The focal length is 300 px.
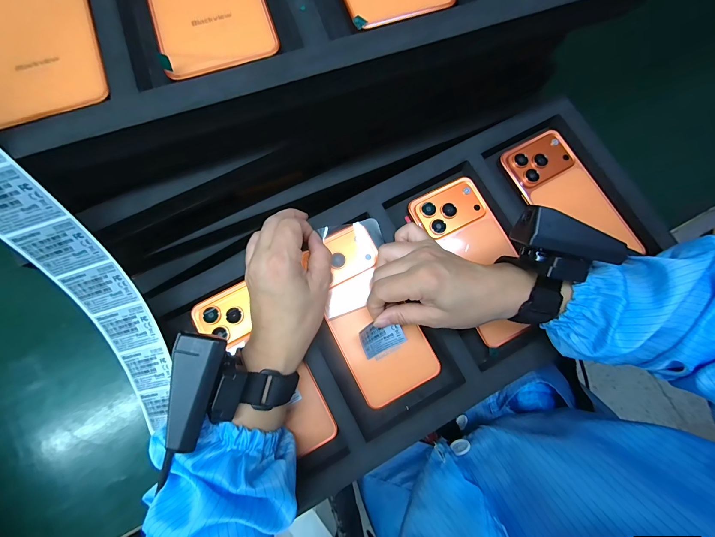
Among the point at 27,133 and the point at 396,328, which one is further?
the point at 396,328

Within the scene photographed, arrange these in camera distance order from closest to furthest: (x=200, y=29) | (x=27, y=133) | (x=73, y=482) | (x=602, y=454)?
(x=27, y=133) < (x=200, y=29) < (x=602, y=454) < (x=73, y=482)

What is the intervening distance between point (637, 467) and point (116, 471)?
44.8 cm

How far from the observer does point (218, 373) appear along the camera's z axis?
196 mm

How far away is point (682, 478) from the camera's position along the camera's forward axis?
19.2 centimetres

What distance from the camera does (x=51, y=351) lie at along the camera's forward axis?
1.067ft

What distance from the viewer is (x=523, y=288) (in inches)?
9.22

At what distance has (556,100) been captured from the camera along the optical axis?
317 mm

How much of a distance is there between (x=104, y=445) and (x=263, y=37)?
0.391 m

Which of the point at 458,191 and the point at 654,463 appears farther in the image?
the point at 458,191

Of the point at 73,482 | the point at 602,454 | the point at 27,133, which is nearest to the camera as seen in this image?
the point at 27,133

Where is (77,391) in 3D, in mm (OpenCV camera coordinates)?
(-286, 126, 308)

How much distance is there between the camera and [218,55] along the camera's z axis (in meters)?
0.192

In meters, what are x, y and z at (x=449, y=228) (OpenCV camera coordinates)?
(0.093, -0.040, 0.302)

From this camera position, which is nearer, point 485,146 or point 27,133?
point 27,133

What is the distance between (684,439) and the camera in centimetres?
20.7

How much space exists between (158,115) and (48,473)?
0.361 m

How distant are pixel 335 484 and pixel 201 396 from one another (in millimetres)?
134

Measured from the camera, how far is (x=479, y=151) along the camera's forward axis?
1.007 ft

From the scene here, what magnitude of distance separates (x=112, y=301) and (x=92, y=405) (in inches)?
6.25

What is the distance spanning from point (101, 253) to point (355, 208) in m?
0.203

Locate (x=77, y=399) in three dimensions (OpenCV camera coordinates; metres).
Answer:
(-0.284, 0.133, 0.305)

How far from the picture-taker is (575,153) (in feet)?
1.055
